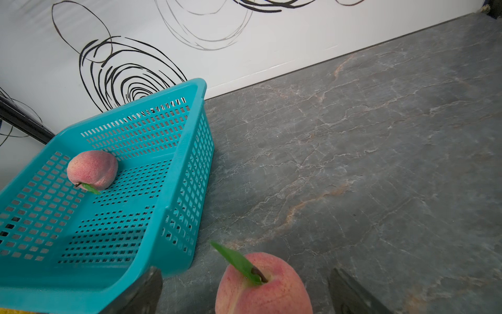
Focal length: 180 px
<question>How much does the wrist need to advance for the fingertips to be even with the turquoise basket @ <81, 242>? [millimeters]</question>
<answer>143 millimeters</answer>
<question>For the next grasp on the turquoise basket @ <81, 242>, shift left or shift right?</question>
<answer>Left</answer>
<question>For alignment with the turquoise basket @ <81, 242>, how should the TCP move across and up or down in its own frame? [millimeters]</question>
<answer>Left by 285 millimeters, down by 171 millimeters</answer>
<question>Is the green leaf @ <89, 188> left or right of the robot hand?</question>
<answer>Left</answer>
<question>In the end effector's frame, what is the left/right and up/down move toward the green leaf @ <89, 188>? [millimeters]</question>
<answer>Left by 292 millimeters, down by 107 millimeters</answer>
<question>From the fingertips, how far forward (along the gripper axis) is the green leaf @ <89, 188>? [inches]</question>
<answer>8.0 inches</answer>
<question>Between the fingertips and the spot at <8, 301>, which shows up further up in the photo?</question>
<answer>The fingertips</answer>
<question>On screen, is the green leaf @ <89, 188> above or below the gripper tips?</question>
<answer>Above</answer>
